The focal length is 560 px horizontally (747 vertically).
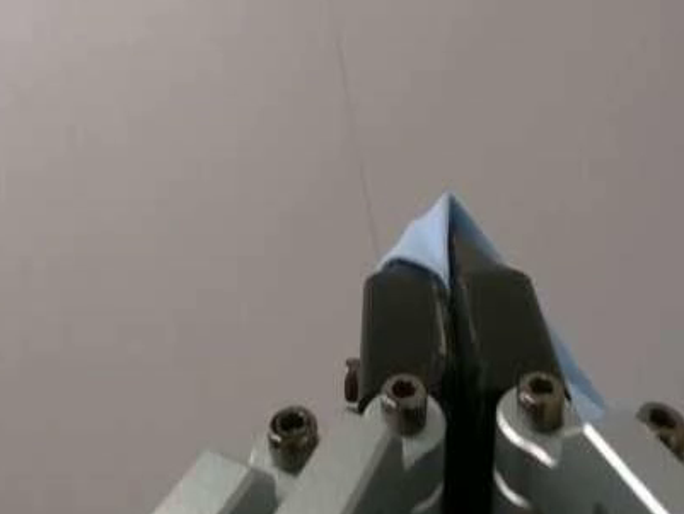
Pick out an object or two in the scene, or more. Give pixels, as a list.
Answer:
- blue cloth (432, 229)

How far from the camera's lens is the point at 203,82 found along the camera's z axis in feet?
2.477

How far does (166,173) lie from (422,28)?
438 mm

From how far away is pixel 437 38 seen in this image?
538 mm

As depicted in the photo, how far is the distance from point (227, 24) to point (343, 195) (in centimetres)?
24.6

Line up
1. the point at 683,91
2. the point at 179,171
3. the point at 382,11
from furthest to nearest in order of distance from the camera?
the point at 179,171, the point at 382,11, the point at 683,91

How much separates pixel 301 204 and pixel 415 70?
0.615ft

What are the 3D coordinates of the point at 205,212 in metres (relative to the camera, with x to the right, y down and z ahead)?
(-0.185, -0.045, 0.775)

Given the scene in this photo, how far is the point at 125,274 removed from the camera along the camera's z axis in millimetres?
901

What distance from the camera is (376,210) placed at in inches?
23.49

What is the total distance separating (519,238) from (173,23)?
0.538 meters

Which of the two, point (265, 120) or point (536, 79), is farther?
point (265, 120)

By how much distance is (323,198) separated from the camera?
641 mm

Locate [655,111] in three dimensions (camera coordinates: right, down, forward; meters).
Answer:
(0.248, -0.086, 0.419)

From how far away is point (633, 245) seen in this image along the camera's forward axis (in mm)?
436

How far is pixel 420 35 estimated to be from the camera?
1.804 feet

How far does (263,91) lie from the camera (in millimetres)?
689

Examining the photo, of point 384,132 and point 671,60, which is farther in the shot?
point 384,132
